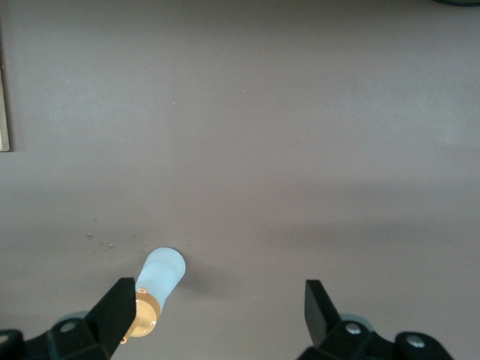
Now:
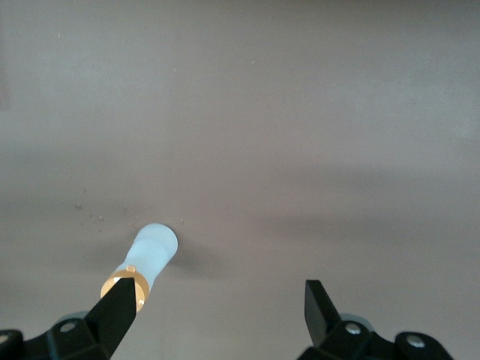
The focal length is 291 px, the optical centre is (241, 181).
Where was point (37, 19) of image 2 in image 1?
[48, 68]
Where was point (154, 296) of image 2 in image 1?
[166, 318]
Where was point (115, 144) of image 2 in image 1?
[122, 175]
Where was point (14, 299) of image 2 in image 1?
[31, 331]
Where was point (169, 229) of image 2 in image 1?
[176, 251]
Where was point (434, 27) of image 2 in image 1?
[407, 47]
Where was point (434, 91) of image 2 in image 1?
[415, 104]
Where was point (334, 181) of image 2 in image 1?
[329, 194]
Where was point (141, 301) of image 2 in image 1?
[153, 322]
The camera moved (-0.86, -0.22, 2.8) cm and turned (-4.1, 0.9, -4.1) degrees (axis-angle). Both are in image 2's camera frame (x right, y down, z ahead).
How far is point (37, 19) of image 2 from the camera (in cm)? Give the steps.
Match in image 1: (48, 68)
Lens distortion: small
With the camera's turn undone = (48, 68) rotated by (4.1, -0.9, 4.1) degrees = (45, 27)
Parallax in x = 45 - 37 = 8 px, too small to triangulate
Depth by eye ≈ 42.1 cm
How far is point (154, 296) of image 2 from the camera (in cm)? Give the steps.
Match in image 1: (166, 318)
Lens distortion: small
With the camera's turn undone = (166, 318) rotated by (4.1, -0.9, 4.1) degrees = (155, 288)
Parallax in y = 288 - 296 = -8 px, too small to triangulate
Depth by eye ≈ 52.4 cm
